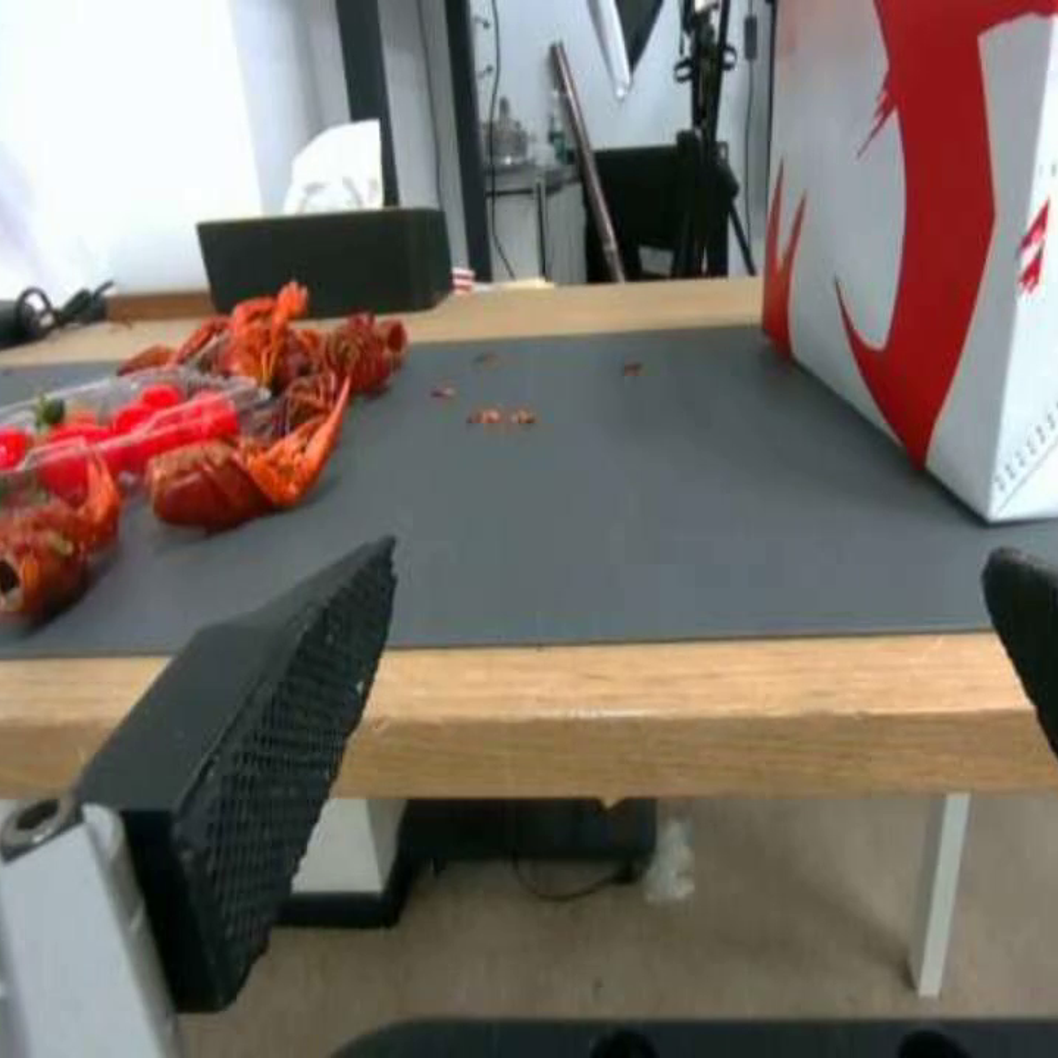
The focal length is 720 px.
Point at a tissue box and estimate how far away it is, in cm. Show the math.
Location: (362, 259)
Edge pixels: (207, 272), (449, 256)
Apparent size = √((449 - 207)² + (272 - 256)²) = 243 px
Real size ≈ 24.6 cm
Depth = focal length × real size / apparent size = 720 × 24.6 / 243 = 72.9 cm
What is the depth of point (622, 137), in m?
2.755
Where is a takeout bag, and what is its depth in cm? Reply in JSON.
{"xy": [1048, 225], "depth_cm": 24.6}
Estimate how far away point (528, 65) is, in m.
2.688
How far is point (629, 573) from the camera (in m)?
0.268
